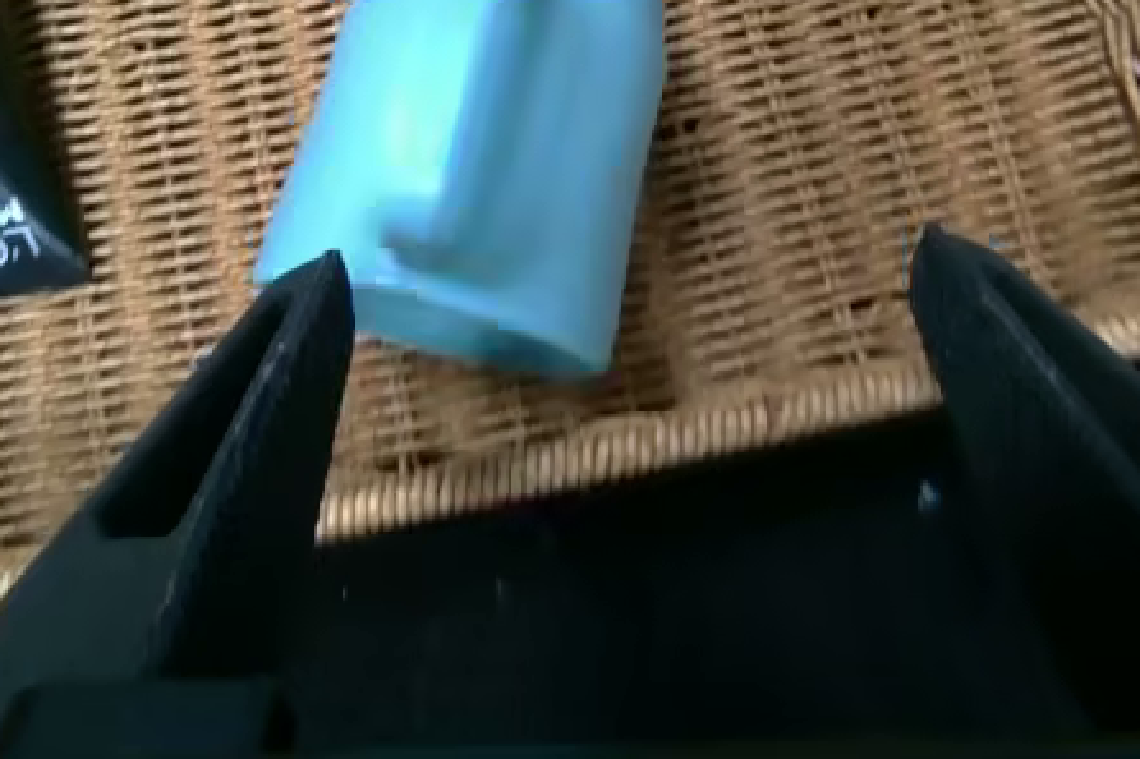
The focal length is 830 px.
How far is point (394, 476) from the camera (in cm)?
16.2
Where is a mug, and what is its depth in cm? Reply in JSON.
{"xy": [463, 180], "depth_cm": 13.9}
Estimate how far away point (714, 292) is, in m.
0.224
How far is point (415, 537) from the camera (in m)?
0.220
